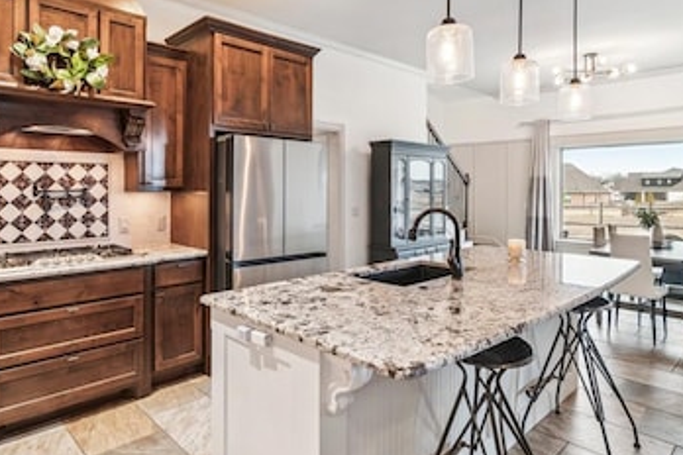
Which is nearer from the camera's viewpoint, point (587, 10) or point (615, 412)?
point (615, 412)

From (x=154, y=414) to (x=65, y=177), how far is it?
169 cm

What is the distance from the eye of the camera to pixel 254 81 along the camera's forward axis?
3446 millimetres

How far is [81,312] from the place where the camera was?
2647mm

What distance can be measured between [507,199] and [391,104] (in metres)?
2.98

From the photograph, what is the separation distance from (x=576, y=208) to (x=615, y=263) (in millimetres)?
4745

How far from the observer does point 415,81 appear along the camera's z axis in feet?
19.1

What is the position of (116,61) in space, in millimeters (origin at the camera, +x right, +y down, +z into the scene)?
(-1474, -1093, 2858)

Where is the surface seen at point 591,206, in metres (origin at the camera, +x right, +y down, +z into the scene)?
(3.63, -0.35, 6.94)

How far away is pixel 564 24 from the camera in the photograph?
175 inches

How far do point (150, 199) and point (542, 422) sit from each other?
10.1ft

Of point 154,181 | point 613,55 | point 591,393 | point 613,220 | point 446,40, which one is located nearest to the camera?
point 446,40

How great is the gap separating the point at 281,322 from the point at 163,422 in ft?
5.64

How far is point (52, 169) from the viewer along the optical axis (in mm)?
3028

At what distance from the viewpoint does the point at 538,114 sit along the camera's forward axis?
6.93 m

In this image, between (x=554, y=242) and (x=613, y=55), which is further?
(x=554, y=242)

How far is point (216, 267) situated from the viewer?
3264mm

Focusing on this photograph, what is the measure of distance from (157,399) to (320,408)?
1995mm

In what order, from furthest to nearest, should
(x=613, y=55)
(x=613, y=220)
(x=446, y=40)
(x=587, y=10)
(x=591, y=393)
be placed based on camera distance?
(x=613, y=220) > (x=613, y=55) > (x=587, y=10) > (x=591, y=393) > (x=446, y=40)

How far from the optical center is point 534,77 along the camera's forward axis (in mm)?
2796

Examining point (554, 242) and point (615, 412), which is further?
point (554, 242)

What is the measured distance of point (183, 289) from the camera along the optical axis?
3.15m

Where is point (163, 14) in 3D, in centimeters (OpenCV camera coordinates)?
(-144, -172, 351)
